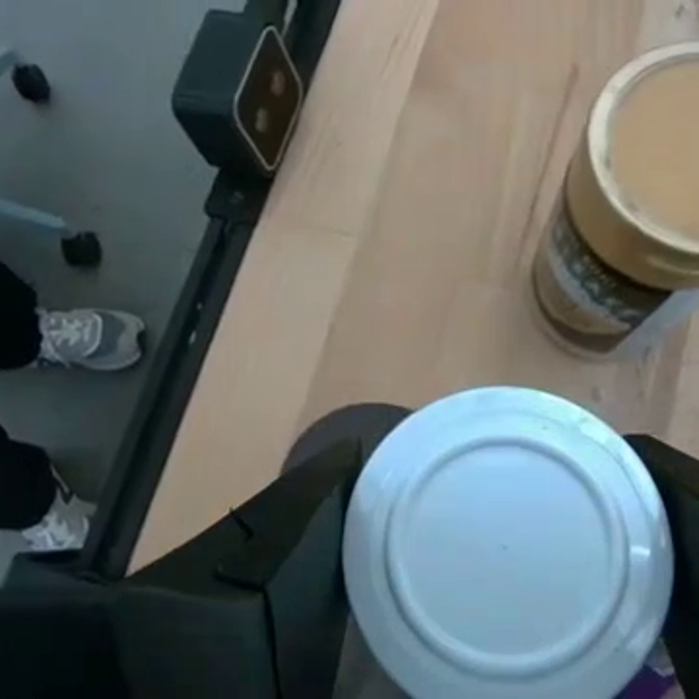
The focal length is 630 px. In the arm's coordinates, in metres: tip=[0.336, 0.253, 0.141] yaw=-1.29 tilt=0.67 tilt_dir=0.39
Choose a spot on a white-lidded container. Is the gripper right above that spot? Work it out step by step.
White-lidded container: at (507, 534)
Spot straight below the gripper: (488, 460)
Error right in the picture ≈ 0.002 m
Error up in the picture ≈ -0.013 m
Picture right, in the arm's axes = (cos(yaw), sin(yaw)) = (cos(-1.29), sin(-1.29)) = (0.277, -0.961)
Picture up, in the arm's axes = (-sin(yaw), cos(yaw)) = (0.961, 0.277)
Move = error right × picture right + error up × picture up = 0.002 × (0.277, -0.961) + (-0.013) × (0.961, 0.277) = (-0.012, -0.006) m
Goal = tip + move = (0.336, 0.253) + (-0.012, -0.006) = (0.324, 0.247) m
Length of the move = √((-0.012)² + (-0.006)²) = 0.013 m
Lined up (within 0.02 m)? 0.013 < 0.02, so yes
